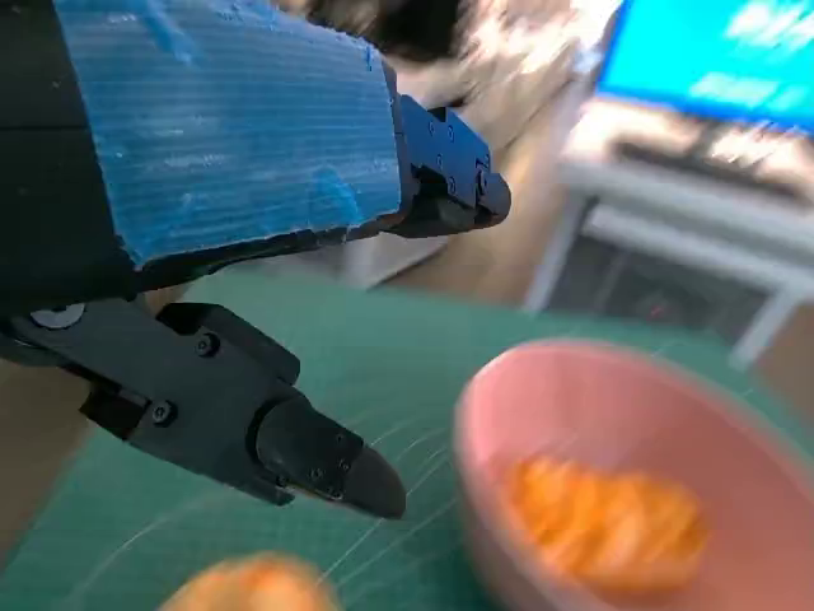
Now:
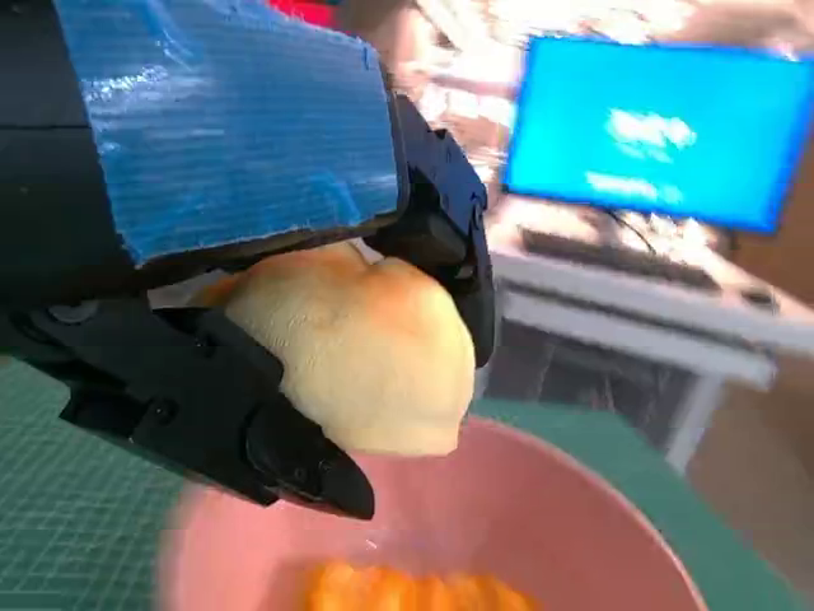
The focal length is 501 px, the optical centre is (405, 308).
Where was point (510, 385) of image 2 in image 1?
[578, 295]
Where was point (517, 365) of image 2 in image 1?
[588, 273]
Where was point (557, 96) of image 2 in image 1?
out of view
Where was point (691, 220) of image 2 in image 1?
[794, 129]
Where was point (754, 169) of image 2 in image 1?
out of view
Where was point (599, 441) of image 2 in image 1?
[696, 364]
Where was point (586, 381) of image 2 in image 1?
[657, 291]
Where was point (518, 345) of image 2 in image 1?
[592, 253]
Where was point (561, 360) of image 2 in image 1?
[633, 270]
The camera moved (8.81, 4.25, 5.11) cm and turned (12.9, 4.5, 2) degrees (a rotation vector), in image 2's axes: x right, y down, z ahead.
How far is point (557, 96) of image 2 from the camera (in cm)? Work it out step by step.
Match in image 1: out of view, so can't triangulate
Estimated depth ≈ 105.6 cm
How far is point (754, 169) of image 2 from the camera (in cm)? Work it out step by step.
Match in image 1: out of view, so can't triangulate
Estimated depth ≈ 98.5 cm
